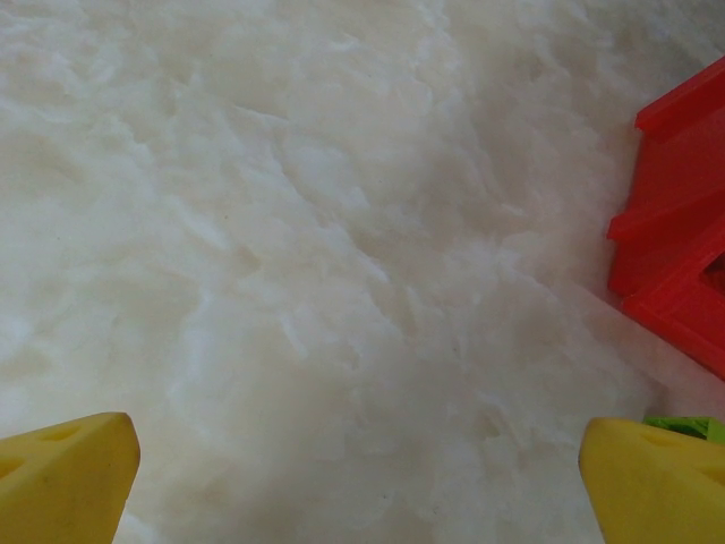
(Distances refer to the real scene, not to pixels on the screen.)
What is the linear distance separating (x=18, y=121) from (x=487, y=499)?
22.9 cm

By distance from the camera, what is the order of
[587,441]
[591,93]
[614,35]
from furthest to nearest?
1. [614,35]
2. [591,93]
3. [587,441]

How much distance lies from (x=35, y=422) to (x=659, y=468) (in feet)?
0.533

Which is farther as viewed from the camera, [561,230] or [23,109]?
[561,230]

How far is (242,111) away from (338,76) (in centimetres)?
5.3

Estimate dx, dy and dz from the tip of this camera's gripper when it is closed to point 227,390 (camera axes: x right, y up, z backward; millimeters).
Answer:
(-46, -6, -64)

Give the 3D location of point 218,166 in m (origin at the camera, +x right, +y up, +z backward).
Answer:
(-0.056, 0.045, -0.181)

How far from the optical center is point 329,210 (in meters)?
0.192

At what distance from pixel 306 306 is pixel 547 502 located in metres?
0.132

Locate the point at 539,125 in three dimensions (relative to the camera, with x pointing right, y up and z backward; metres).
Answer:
(0.106, 0.086, -0.253)

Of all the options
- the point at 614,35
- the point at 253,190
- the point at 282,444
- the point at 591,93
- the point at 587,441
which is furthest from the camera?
the point at 614,35

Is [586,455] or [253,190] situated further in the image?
[253,190]

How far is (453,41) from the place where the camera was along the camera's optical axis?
0.249 meters

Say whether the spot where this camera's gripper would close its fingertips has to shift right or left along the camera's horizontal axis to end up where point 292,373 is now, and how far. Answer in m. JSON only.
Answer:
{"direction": "left", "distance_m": 0.024}

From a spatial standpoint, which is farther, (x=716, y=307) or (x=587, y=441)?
(x=716, y=307)

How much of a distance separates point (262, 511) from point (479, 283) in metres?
0.131

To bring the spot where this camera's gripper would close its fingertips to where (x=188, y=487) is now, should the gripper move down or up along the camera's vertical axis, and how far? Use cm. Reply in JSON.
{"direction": "down", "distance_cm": 3.5}

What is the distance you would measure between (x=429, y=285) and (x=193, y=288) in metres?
0.099

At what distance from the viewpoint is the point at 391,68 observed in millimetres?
228

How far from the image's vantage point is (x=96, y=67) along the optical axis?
0.175 m

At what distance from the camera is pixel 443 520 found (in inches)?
6.70

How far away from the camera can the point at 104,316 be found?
15.1 cm

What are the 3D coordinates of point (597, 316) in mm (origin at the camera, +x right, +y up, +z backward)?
(124, -21, -227)

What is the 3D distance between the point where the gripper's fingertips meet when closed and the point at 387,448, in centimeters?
8.5

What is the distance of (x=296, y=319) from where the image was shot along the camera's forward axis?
0.570 ft

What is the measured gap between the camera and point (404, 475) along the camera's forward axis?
0.170 m

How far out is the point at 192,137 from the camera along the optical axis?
0.181m
